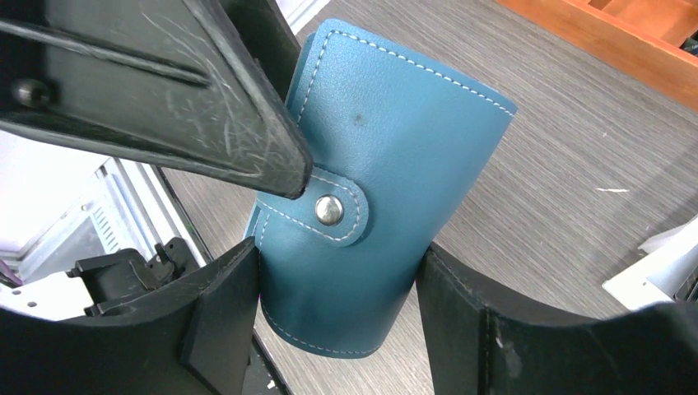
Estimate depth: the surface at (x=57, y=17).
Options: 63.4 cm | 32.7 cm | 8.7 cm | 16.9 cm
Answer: 8.7 cm
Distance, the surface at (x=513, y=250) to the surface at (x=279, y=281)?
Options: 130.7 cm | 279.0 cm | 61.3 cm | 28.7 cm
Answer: 28.7 cm
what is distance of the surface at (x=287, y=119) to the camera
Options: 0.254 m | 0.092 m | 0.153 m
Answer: 0.092 m
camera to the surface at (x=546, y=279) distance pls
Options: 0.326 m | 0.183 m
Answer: 0.326 m
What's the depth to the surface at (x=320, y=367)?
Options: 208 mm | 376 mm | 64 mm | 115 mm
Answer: 376 mm
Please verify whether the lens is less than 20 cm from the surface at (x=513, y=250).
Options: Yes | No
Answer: No
